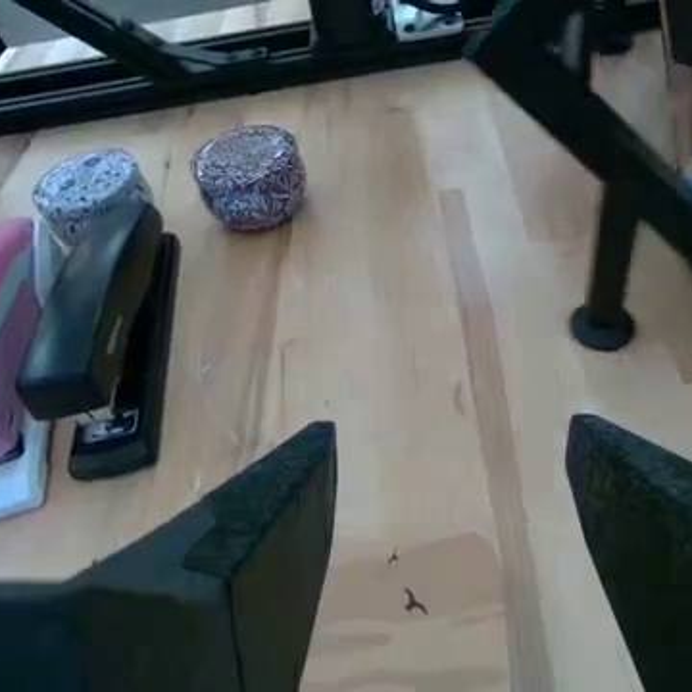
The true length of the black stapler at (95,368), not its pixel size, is 0.119 m.
